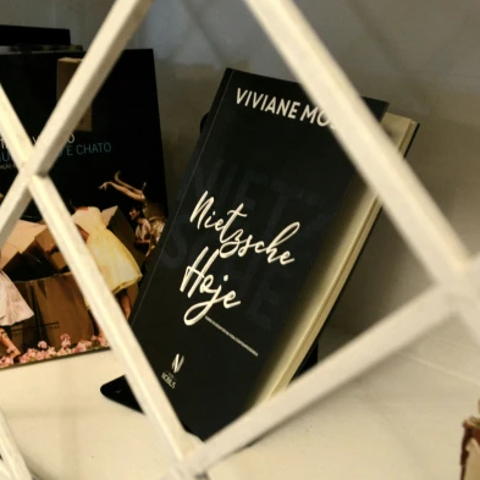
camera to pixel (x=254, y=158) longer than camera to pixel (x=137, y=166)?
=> no
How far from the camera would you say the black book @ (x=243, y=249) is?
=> 558 millimeters
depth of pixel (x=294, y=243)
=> 538 millimeters
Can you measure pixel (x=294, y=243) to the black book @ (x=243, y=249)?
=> 36 millimeters
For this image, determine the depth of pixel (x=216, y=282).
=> 569 millimeters
